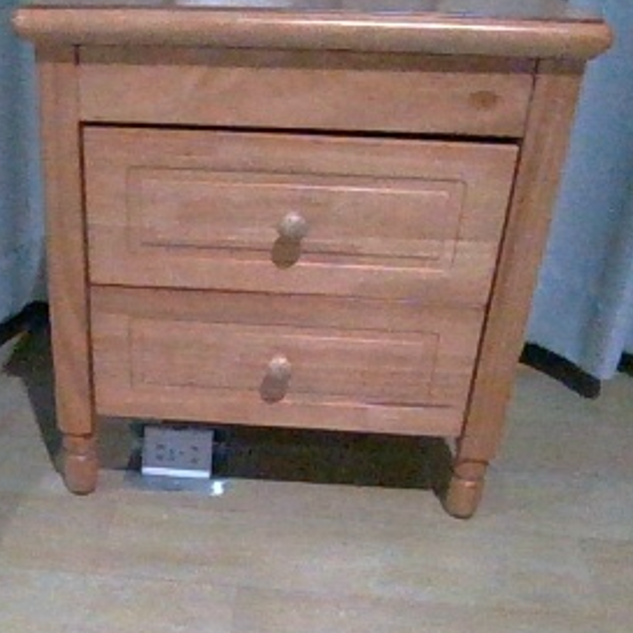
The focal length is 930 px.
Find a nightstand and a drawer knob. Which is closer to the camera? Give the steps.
Nightstand: at (303, 178), depth ~ 80.3 cm
Drawer knob: at (278, 375), depth ~ 88.8 cm
Comparison: 80.3 < 88.8
Closer to the camera: nightstand
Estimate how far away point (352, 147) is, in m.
0.788
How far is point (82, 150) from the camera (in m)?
0.807
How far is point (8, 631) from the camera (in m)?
0.843
